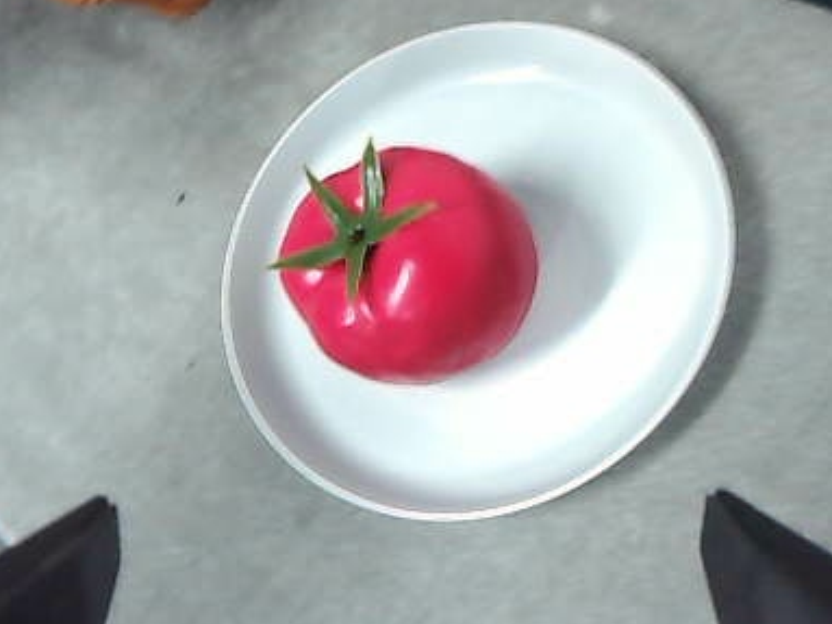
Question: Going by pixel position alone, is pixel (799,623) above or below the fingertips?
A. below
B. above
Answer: A.

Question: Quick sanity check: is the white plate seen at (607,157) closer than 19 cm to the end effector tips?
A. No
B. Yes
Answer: A.

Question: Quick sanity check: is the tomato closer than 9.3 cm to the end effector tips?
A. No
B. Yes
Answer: A.

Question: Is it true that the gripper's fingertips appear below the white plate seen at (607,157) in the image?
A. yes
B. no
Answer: A.

